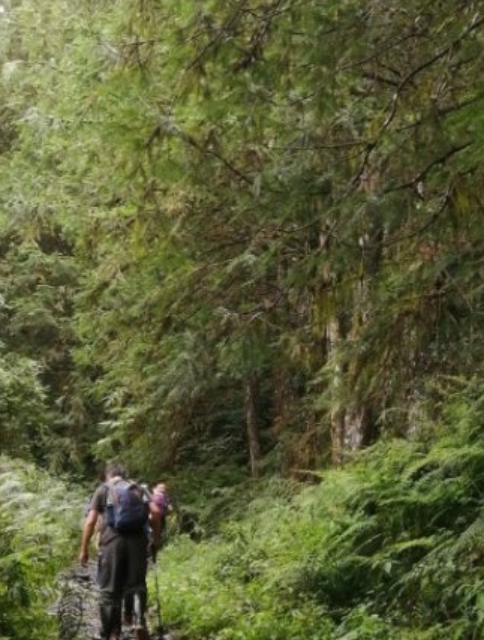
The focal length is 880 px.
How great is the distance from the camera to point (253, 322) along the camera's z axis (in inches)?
403

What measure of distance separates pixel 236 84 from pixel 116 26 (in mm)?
9855

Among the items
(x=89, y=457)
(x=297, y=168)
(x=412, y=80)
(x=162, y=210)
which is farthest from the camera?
(x=89, y=457)

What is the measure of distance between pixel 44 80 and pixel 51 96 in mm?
624

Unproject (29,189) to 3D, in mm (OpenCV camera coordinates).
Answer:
(-5710, -3467, 23810)

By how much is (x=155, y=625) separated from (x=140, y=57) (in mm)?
7376

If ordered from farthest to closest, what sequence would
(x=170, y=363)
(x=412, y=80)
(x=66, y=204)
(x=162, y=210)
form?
1. (x=66, y=204)
2. (x=170, y=363)
3. (x=162, y=210)
4. (x=412, y=80)

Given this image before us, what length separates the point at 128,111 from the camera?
35.7 feet

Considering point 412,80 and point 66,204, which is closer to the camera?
point 412,80

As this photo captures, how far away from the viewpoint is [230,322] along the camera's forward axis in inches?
418

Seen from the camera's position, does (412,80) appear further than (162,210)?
No

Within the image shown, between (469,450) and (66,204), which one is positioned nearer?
(469,450)

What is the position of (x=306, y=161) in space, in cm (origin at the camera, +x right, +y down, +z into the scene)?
(60, -147, 832)

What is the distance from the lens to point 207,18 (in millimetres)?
7149

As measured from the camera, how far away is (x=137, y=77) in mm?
7991

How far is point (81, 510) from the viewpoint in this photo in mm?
19252

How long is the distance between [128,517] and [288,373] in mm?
10057

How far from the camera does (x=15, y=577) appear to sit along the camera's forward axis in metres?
7.13

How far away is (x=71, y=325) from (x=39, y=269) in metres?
2.62

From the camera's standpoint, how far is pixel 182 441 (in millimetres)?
21424

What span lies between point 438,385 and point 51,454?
692 inches

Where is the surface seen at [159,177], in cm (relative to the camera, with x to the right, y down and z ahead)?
(-90, -154, 972)

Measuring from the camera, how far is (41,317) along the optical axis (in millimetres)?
27671
